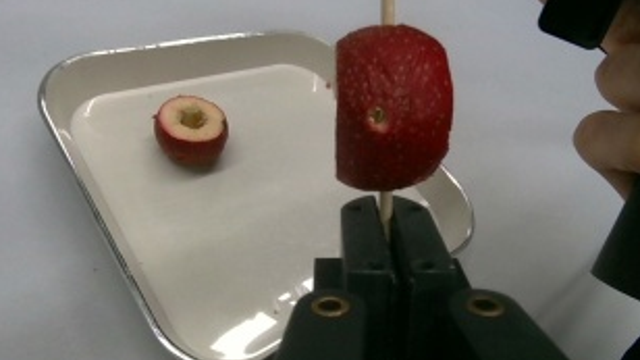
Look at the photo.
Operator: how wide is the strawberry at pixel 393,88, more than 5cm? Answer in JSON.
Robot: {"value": false}
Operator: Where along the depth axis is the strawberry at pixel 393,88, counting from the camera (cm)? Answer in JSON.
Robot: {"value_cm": 8.0}
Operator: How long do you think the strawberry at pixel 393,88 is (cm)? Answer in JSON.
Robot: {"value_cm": 3.0}
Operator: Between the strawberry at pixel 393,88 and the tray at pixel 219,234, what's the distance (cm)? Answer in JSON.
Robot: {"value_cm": 11.7}
